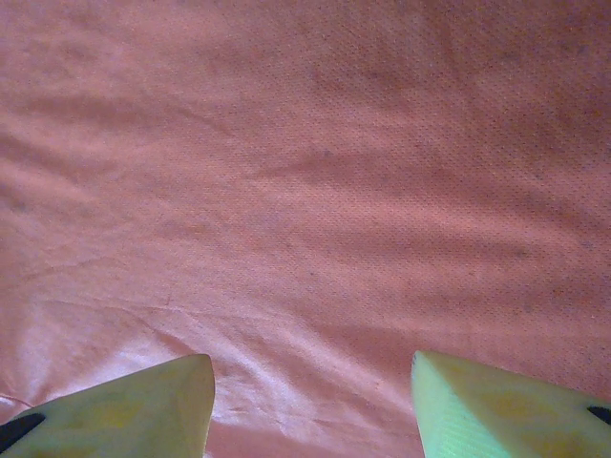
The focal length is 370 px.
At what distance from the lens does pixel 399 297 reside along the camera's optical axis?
0.524ft

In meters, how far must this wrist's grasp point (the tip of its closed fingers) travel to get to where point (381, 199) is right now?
0.075

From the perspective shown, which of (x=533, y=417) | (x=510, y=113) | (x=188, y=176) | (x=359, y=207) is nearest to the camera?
(x=533, y=417)

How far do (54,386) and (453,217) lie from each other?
0.318 metres

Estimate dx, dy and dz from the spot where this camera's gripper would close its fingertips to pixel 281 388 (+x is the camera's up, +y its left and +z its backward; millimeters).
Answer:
(-53, 16, -111)

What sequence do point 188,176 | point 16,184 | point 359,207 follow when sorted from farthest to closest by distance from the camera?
point 16,184 → point 188,176 → point 359,207

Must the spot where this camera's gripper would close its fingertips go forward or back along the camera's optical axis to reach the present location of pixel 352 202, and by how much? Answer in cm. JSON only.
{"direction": "forward", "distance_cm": 5.6}

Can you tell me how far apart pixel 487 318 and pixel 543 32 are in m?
0.102

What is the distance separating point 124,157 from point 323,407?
164mm

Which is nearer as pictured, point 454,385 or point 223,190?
point 454,385

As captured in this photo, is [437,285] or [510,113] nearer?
[510,113]

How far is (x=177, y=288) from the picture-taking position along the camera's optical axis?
0.202 m

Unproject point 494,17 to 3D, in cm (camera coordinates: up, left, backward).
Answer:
(6.5, -5.7, -11.3)

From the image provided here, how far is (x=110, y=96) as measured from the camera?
170mm

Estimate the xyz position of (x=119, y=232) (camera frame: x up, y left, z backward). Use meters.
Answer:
(-0.002, 0.102, -0.201)

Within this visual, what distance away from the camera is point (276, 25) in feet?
0.440

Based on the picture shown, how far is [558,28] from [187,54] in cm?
13.0

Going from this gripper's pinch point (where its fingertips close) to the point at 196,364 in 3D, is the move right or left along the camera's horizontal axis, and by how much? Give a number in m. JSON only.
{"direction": "left", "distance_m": 0.026}

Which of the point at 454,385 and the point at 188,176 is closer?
the point at 454,385

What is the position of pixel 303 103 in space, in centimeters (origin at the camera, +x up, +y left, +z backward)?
(4.8, 0.2, -14.2)

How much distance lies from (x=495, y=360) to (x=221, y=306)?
0.132 metres

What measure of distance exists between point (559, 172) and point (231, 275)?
0.470 feet

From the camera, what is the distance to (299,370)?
0.638 feet

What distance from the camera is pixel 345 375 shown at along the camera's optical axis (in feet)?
0.609

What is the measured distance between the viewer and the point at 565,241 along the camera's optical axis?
130mm

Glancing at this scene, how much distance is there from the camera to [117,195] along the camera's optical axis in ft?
0.627

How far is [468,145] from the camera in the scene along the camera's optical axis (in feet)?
0.422
